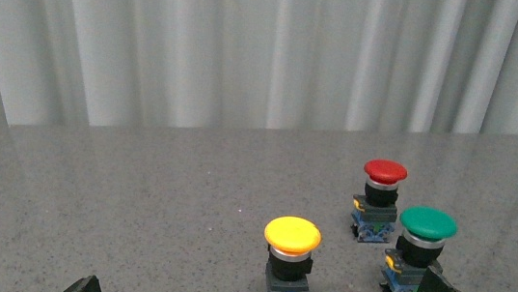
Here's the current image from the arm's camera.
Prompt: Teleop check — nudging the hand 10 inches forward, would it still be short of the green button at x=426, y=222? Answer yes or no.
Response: no

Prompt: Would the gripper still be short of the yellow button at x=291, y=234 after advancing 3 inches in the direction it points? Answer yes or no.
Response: yes

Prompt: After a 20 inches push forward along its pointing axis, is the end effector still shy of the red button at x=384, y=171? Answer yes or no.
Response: no

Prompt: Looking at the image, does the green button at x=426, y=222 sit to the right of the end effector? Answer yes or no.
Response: yes

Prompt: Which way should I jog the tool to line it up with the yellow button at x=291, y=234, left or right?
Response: Should be right.

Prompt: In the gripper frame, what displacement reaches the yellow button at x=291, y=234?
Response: It's 1.6 inches right, 3.2 inches down and 5.4 inches forward.

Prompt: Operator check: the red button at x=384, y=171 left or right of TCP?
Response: The red button at x=384, y=171? right.

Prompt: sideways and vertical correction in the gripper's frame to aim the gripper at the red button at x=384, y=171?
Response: In the end effector's frame, pointing the fingers straight at the red button at x=384, y=171 calls for a shift of 5.6 inches right and 3.3 inches down.

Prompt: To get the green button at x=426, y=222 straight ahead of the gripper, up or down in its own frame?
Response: For pointing at the green button at x=426, y=222, the required vertical shift in the gripper's frame is down.

